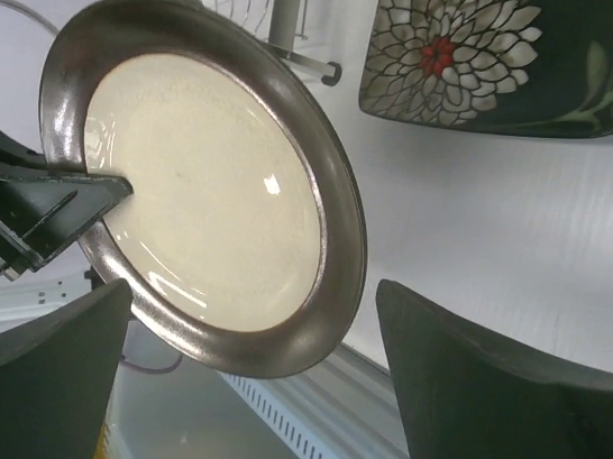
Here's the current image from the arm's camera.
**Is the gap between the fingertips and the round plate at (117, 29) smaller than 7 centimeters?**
No.

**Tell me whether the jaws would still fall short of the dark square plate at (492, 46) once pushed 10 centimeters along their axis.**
Yes.

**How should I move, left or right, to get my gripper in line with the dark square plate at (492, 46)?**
Right.

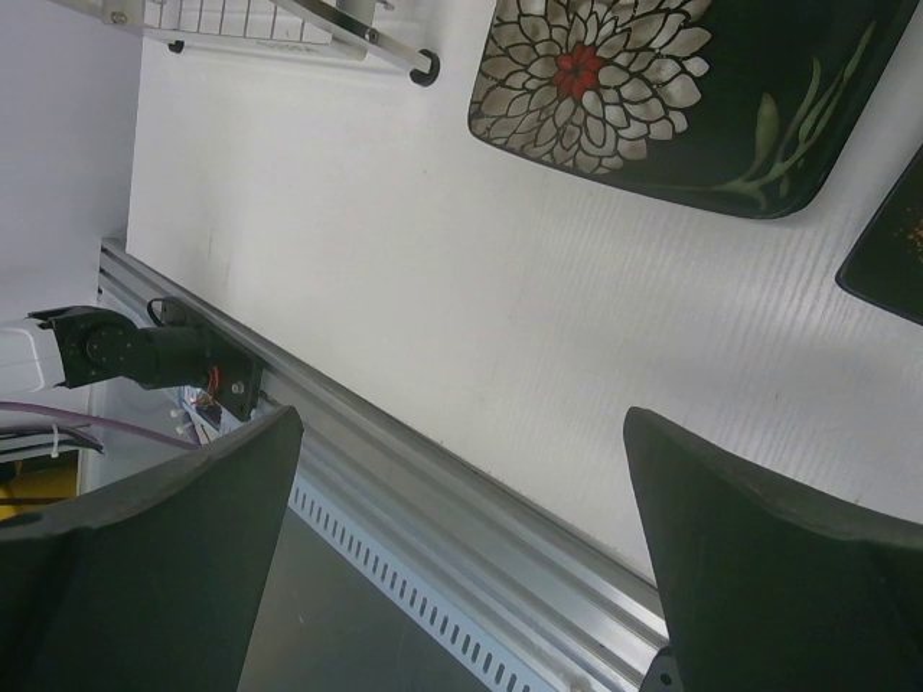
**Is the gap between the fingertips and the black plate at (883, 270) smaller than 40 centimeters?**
Yes.

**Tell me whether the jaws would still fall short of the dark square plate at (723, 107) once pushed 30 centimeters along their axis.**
No.

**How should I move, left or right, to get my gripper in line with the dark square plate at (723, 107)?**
Right.

